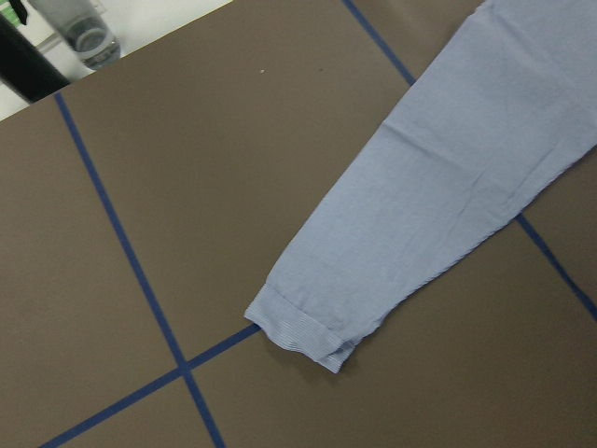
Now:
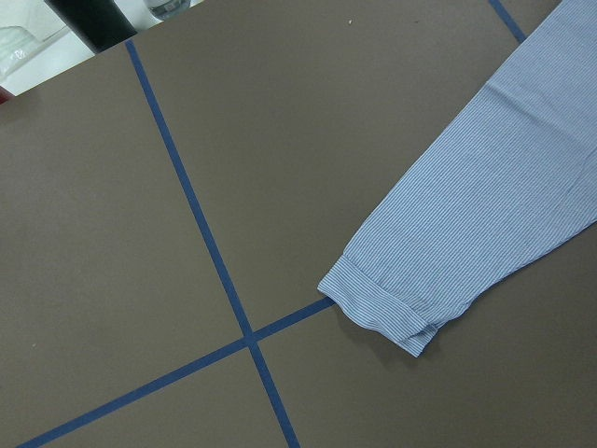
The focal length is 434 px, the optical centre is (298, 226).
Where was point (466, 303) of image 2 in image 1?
[378, 320]
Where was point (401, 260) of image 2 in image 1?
[319, 285]
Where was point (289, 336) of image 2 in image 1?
[219, 363]
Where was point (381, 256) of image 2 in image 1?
[301, 282]
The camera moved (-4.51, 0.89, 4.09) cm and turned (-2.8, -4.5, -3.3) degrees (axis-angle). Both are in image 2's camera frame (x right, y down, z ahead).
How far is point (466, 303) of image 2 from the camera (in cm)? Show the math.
Same point in image 1: (378, 320)
Lens distortion: small
Corrected for the turn = (378, 320) rotated by (2.8, 4.5, 3.3) degrees = (408, 305)
Parallax in x = 408 − 466 = -58 px
Pixels from centre = 408 − 298 = 110 px
Depth = (focal length × move right − pixels from centre × move ahead) / parallax = (434 × (-4.51) − 110 × 4.09) / (-58) = (-1957.34 − 449.9) / (-58) = -2407.24 / (-58) = 41.5 cm
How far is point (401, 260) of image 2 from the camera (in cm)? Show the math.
Same point in image 1: (319, 285)
Lens distortion: small
Corrected for the turn = (319, 285) rotated by (2.8, 4.5, 3.3) degrees = (350, 266)
Parallax in x = 350 − 401 = -51 px
Pixels from centre = 350 − 298 = 52 px
Depth = (focal length × move right − pixels from centre × move ahead) / parallax = (434 × (-4.51) − 52 × 4.09) / (-51) = (-1957.34 − 212.68) / (-51) = -2170.02 / (-51) = 42.5 cm
